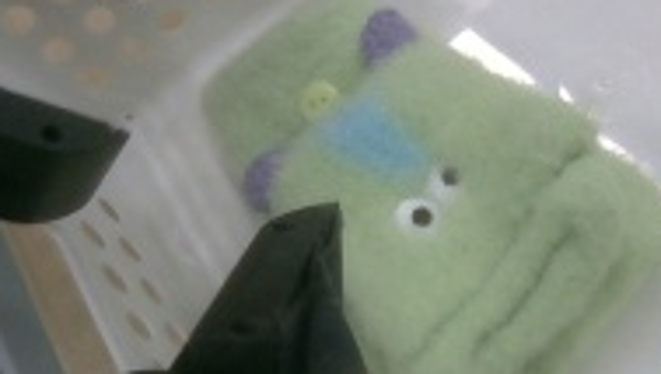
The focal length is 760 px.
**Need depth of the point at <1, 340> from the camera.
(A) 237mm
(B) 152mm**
(B)

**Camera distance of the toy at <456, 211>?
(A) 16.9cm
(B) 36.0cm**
(A)

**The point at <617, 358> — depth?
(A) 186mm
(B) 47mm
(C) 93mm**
(A)

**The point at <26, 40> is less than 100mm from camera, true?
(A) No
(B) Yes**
(A)

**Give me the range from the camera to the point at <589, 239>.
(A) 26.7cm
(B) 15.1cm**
(B)

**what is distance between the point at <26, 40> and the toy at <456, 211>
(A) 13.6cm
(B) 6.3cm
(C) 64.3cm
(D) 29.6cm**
(A)

